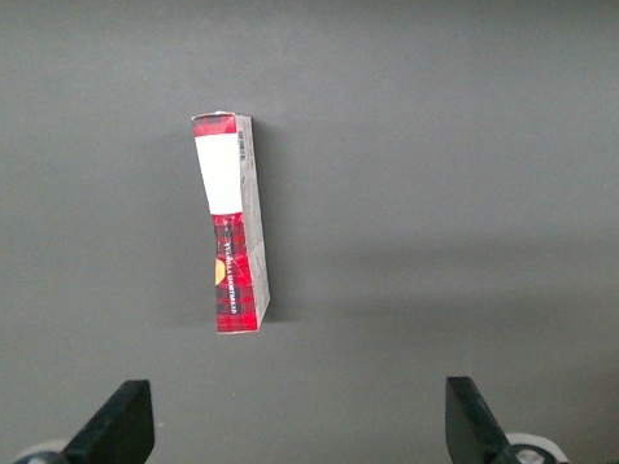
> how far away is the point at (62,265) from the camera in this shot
55.3 centimeters
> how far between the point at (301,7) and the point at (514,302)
38.3 centimeters
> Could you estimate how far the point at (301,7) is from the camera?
48.7 centimeters
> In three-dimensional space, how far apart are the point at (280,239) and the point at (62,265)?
23.7 centimeters
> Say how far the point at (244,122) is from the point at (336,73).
10.5 centimeters
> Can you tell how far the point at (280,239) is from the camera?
53.9 centimeters
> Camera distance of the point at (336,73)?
49.9 centimeters
